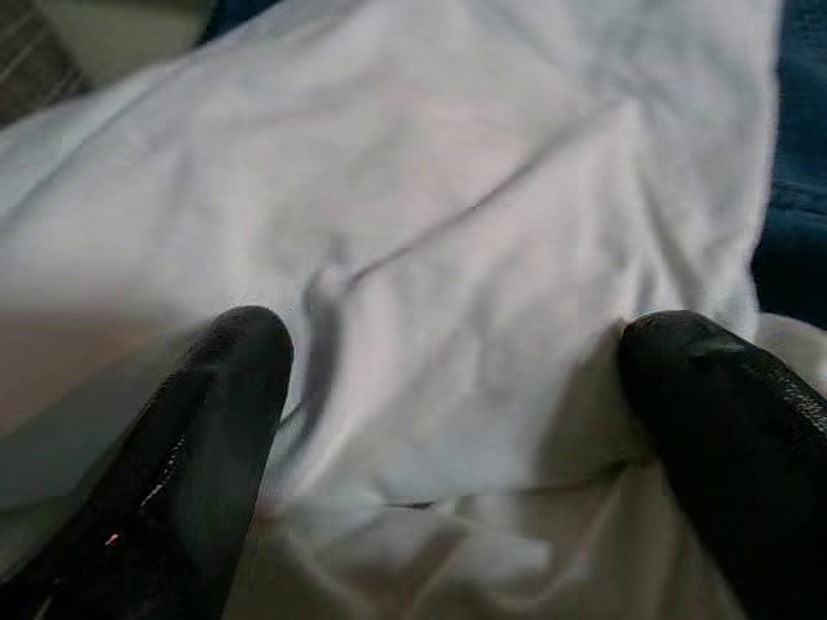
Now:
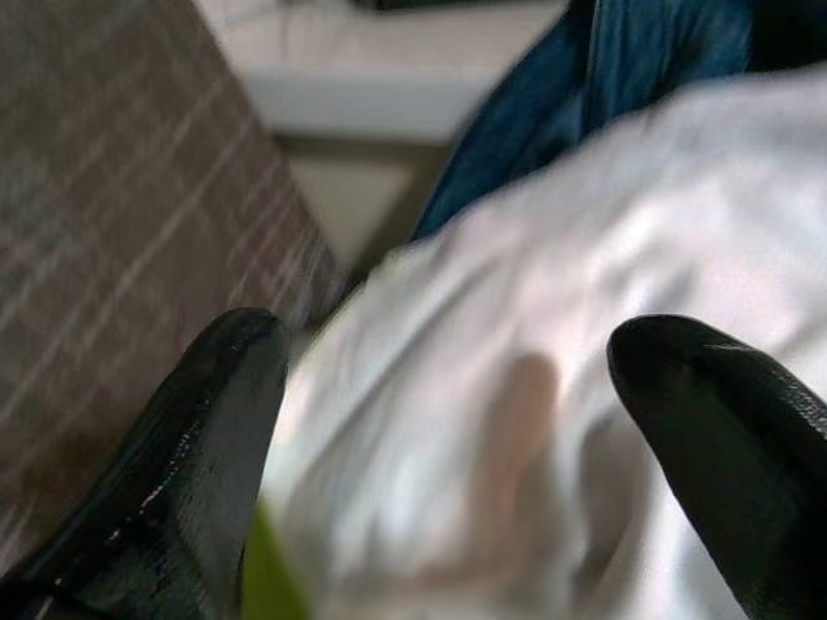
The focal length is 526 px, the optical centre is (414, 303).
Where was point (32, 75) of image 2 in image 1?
out of view
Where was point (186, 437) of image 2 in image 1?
on the gripper
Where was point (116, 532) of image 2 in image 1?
on the gripper
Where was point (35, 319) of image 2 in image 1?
out of view
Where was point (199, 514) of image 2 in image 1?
on the gripper
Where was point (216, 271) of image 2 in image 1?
out of view
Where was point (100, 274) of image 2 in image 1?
out of view
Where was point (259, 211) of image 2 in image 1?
out of view
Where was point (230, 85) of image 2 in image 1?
out of view
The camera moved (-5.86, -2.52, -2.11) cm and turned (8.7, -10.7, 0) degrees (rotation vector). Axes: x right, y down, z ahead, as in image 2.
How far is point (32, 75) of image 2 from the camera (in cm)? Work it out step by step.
In image 1: out of view, so can't triangulate
Estimated depth ≈ 19.0 cm
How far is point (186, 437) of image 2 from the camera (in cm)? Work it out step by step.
In image 1: it moves with the camera, so can't triangulate
Estimated depth ≈ 6.4 cm
